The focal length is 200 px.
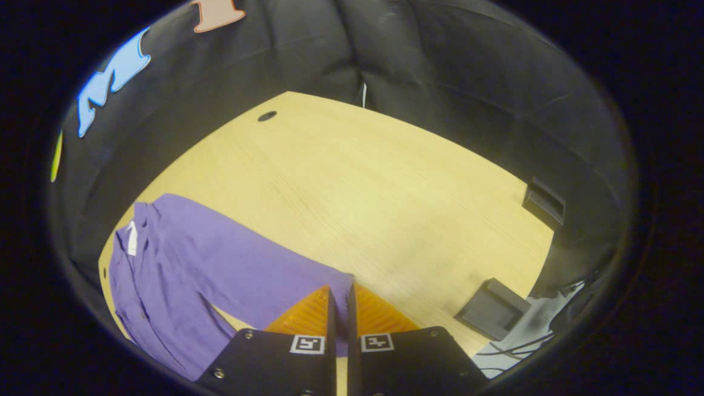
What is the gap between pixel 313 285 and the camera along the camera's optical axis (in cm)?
15.0

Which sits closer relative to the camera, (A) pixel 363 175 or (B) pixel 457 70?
(A) pixel 363 175

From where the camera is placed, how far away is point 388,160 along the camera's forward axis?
23.5cm

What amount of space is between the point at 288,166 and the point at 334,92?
47.3 centimetres

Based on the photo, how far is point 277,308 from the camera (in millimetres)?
136

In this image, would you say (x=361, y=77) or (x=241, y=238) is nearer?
(x=241, y=238)

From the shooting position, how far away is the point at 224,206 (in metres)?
0.225

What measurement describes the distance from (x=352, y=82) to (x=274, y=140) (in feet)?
1.439

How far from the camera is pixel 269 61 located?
1.291 feet

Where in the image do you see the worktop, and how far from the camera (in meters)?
(375, 183), 0.215 meters

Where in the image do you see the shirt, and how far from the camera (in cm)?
(194, 268), 16.5 cm

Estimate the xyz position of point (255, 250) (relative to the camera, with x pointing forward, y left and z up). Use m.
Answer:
(0.179, 0.101, -0.063)

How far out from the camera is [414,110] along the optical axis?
51.2cm

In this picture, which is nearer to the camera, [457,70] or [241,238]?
[241,238]

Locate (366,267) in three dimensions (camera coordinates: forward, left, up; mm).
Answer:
(159, -13, -69)

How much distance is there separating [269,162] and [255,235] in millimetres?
132

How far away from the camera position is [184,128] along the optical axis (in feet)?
1.162

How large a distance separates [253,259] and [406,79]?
0.589 m

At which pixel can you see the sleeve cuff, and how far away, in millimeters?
(339,280), 150 millimeters

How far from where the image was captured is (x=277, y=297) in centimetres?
14.4
